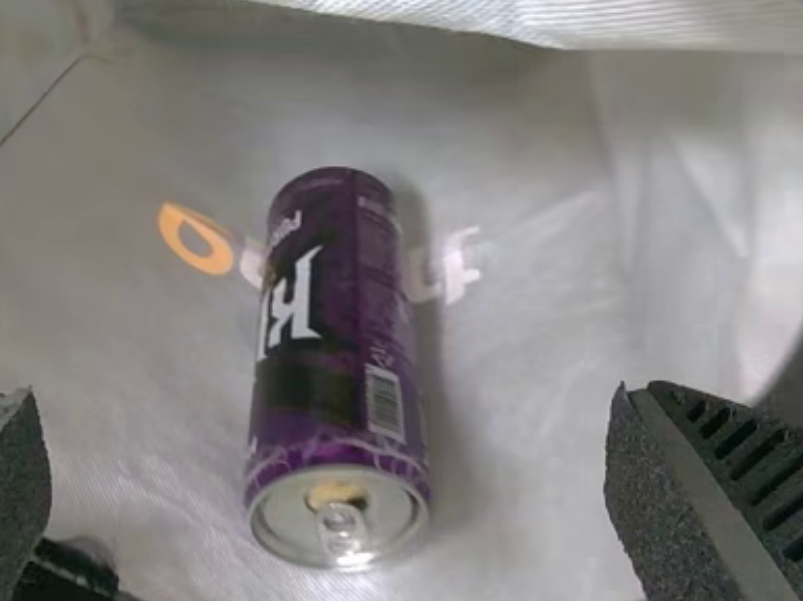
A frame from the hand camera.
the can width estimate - 5.4 centimetres
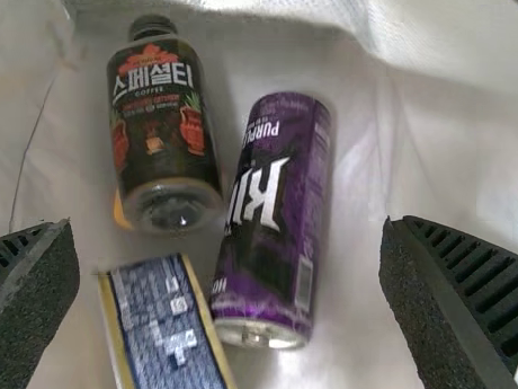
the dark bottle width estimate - 5.9 centimetres
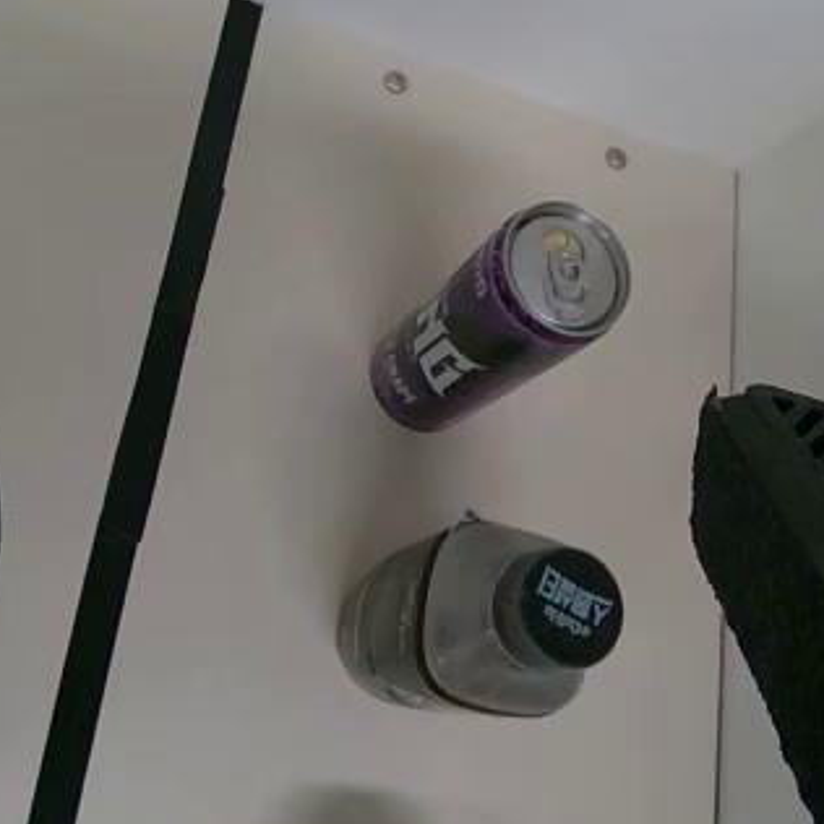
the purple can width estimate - 5.3 centimetres
